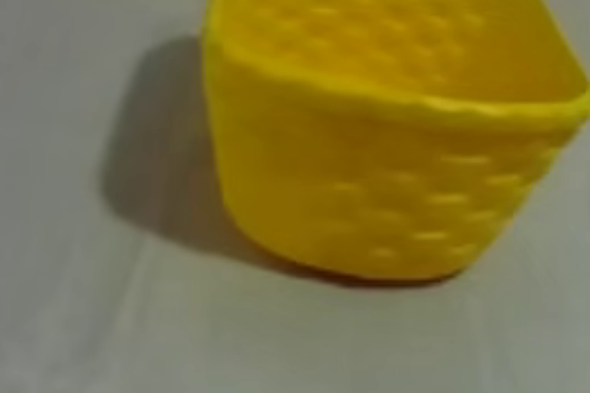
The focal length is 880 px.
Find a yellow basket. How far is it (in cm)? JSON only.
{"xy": [401, 95], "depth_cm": 35.8}
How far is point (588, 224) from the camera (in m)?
0.535
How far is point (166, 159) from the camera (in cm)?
48.3
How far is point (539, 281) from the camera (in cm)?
48.0
